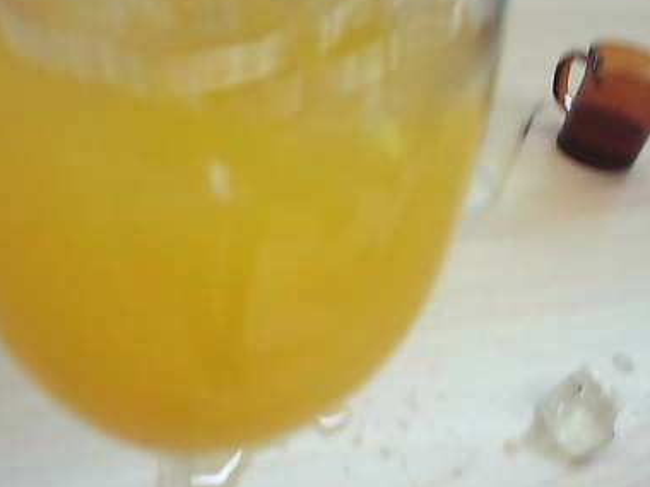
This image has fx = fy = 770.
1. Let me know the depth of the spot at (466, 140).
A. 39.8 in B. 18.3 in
B
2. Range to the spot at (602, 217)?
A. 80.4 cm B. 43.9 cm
B
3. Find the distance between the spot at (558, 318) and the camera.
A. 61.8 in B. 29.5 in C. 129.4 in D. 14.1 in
D
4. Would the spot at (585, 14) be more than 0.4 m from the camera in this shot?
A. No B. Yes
B
